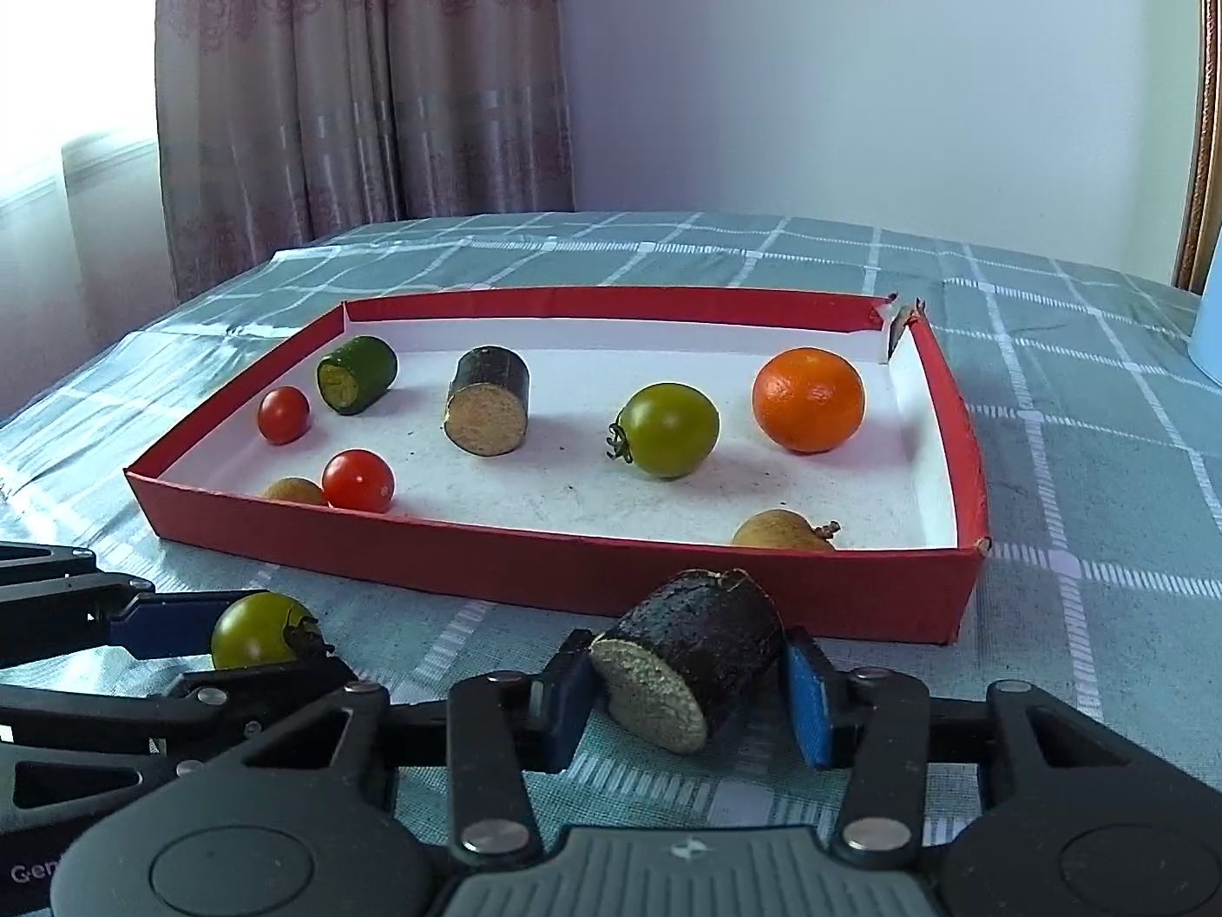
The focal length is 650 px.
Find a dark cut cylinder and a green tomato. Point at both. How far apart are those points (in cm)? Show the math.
Dark cut cylinder: at (677, 657), depth ≈ 12.0 cm
Green tomato: at (662, 431), depth ≈ 22.3 cm
Gap across the image ≈ 5.2 cm
Depth gap = 22.3 - 12.0 = 10.3 cm
Total distance = sqrt(gap across the image^2 + depth gap^2) = sqrt(5.2^2 + 10.3^2) = 11.5 cm
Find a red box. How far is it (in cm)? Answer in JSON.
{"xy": [909, 595], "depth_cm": 15.8}
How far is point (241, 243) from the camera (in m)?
0.814
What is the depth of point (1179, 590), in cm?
17.9
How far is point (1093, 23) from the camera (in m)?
0.646
